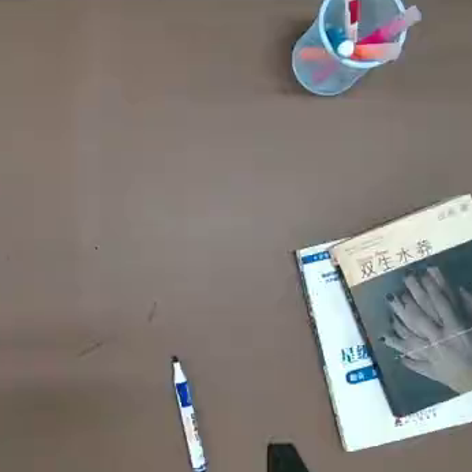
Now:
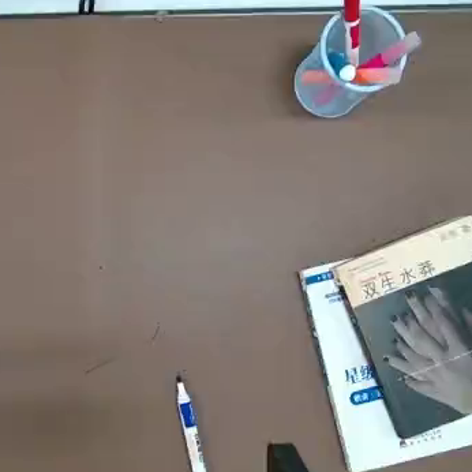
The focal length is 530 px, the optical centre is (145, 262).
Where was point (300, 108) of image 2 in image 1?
[298, 86]
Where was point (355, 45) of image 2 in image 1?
[354, 20]
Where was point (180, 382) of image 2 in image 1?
[177, 362]
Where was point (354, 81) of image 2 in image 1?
[352, 57]
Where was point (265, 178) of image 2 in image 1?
[262, 156]
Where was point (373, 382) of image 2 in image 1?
[368, 362]
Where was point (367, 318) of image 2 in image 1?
[364, 297]
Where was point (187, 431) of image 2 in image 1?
[183, 411]
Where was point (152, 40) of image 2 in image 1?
[147, 16]
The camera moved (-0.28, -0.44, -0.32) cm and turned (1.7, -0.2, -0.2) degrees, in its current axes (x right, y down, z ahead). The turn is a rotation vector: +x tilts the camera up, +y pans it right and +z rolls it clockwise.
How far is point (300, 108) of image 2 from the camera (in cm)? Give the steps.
Same point in image 1: (298, 86)
Lens distortion: small
Corrected for the turn = (298, 86) rotated by (-1.7, 0.2, 0.2) degrees = (299, 104)
Shift in y = 104 - 108 = -4 px, too small to triangulate
Depth by eye ~ 62.9 cm
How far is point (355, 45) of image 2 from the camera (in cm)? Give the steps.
Same point in image 1: (354, 20)
Lens distortion: small
Corrected for the turn = (354, 20) rotated by (-1.7, 0.2, 0.2) degrees = (354, 39)
Shift in y = 39 - 45 = -6 px, too small to triangulate
Depth by eye ~ 52.9 cm
